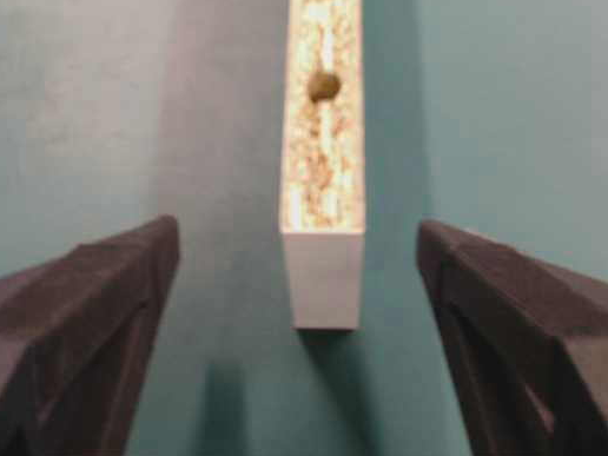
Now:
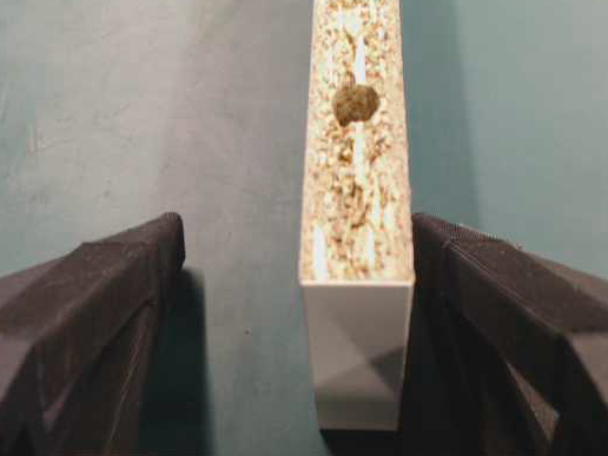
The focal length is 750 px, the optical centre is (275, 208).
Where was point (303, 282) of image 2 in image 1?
[282, 230]
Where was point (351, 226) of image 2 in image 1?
[319, 188]
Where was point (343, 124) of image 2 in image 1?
[313, 103]
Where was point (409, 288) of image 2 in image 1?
[361, 235]
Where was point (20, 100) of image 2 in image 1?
[34, 49]
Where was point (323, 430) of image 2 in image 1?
[298, 330]
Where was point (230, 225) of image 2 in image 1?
[222, 165]
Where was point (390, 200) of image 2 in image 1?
[348, 167]
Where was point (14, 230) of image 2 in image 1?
[39, 168]
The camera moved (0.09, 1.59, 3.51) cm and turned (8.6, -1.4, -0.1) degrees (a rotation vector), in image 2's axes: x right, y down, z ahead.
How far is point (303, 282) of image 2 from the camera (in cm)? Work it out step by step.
Same point in image 1: (282, 230)
Lens distortion: small
With the camera's turn undone = (282, 230) rotated by (-8.6, 1.4, 0.1) degrees = (300, 344)
Disparity in y = 344 − 282 = 62 px
Pixels from centre = 344 − 208 = 136 px
Depth = (focal length × move down − pixels from centre × move ahead) / disparity = (750 × 1.59 − 136 × 3.51) / 62 = (1192.5 − 477.36) / 62 = 715.14 / 62 = 11.5 cm
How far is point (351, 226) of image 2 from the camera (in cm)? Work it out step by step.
Same point in image 1: (319, 188)
Lens distortion: small
With the camera's turn undone = (319, 188) rotated by (-8.6, 1.4, 0.1) degrees = (338, 301)
Disparity in y = 301 − 226 = 75 px
Pixels from centre = 301 − 208 = 93 px
Depth = (focal length × move down − pixels from centre × move ahead) / disparity = (750 × 1.59 − 93 × 3.51) / 75 = (1192.5 − 326.43) / 75 = 866.07 / 75 = 11.5 cm
